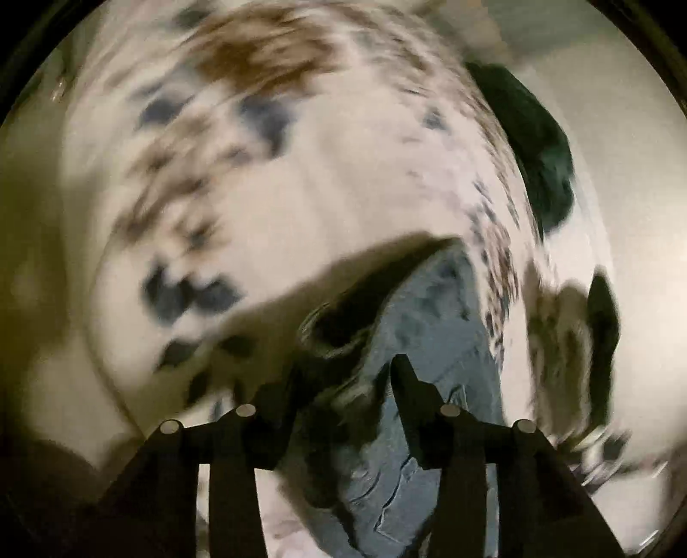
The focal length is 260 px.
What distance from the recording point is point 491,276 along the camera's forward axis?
0.265 m

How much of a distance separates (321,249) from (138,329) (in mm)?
103

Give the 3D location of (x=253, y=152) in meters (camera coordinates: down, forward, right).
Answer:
(-0.078, 0.127, -0.051)

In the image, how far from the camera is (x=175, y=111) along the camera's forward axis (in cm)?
10.0

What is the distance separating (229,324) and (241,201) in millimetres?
61

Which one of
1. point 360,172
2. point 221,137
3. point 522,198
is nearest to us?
point 221,137

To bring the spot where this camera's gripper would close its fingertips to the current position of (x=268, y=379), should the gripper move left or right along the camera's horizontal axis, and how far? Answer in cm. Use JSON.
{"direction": "left", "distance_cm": 3.6}

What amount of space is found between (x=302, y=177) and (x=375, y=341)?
0.334 feet

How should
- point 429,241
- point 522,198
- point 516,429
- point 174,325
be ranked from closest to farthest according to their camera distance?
point 516,429, point 174,325, point 429,241, point 522,198

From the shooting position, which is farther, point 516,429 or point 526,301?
point 526,301

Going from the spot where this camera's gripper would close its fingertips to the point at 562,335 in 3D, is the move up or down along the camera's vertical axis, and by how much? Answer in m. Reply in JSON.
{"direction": "down", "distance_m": 0.048}

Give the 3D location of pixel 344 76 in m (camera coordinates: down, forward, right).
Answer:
(-0.183, 0.170, 0.000)

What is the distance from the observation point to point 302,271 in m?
0.137

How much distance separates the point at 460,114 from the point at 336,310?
419 millimetres

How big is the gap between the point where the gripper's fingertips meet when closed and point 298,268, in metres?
0.052

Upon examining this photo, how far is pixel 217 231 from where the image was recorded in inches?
4.39

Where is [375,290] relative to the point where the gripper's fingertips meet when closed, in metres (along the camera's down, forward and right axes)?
(-0.035, 0.022, 0.018)

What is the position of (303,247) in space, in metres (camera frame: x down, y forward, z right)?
(-0.023, 0.139, -0.022)

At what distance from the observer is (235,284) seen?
114 mm

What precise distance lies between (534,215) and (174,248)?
3.482ft

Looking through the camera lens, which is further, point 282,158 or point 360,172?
point 360,172

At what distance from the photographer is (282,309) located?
5.00 inches

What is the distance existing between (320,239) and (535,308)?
0.495 m

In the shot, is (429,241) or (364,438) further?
(429,241)

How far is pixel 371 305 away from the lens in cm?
14.4

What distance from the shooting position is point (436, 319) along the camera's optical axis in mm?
156

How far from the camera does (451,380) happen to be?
0.532ft
